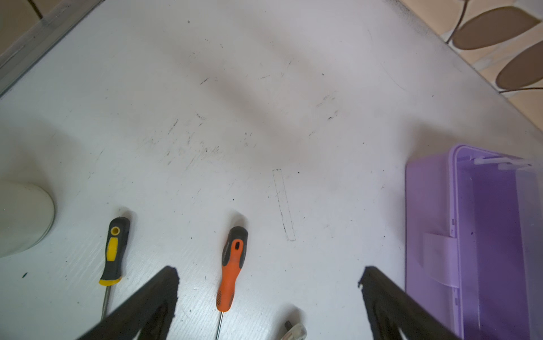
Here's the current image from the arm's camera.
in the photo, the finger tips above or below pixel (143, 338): above
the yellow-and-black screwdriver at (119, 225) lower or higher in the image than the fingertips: higher
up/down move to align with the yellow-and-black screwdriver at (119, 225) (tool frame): down: 0.05 m
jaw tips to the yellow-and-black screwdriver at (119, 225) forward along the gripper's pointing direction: 0.09 m
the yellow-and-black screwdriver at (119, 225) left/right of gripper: left
